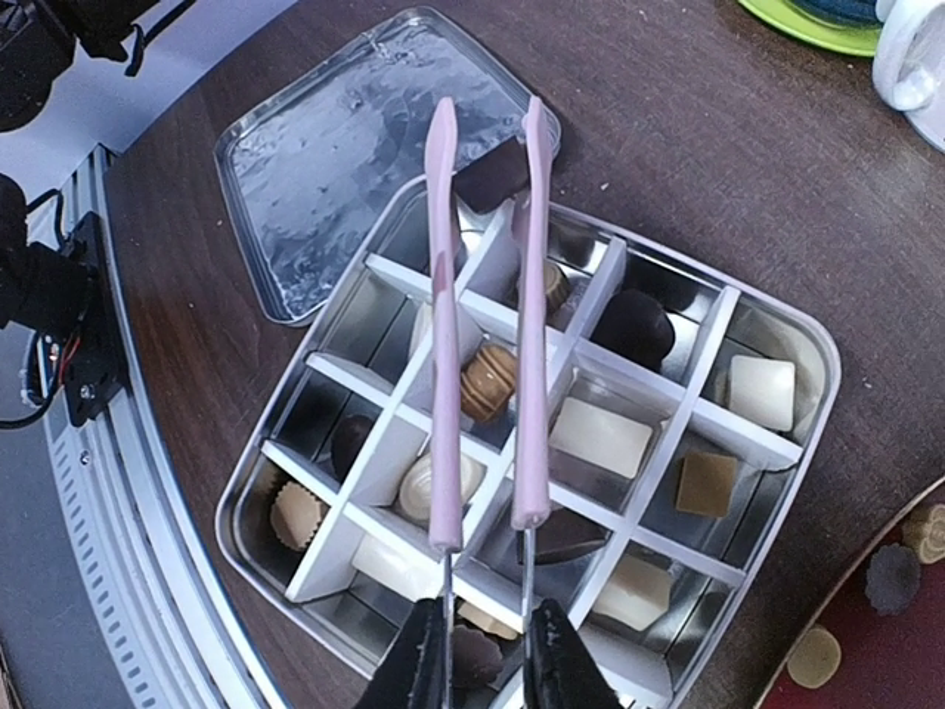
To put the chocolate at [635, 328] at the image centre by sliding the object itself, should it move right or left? left
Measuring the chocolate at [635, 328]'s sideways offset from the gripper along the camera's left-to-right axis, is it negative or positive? positive
